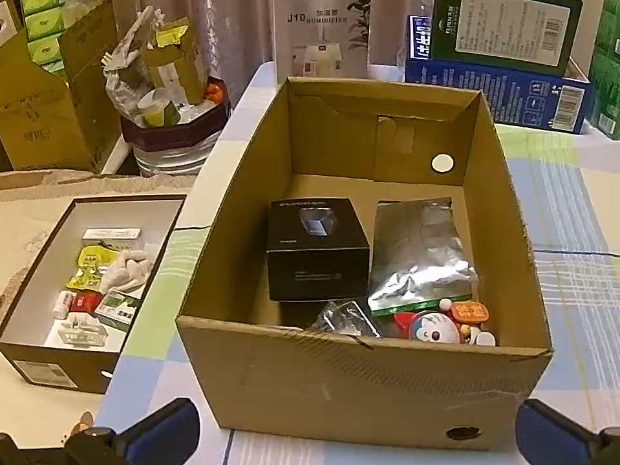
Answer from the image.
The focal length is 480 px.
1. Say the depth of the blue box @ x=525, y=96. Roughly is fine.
64 cm
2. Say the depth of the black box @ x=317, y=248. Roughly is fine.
36 cm
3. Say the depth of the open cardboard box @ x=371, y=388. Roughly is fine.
28 cm
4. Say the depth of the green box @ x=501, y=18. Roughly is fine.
55 cm
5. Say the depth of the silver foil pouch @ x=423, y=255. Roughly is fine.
39 cm
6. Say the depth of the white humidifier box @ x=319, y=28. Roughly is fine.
59 cm
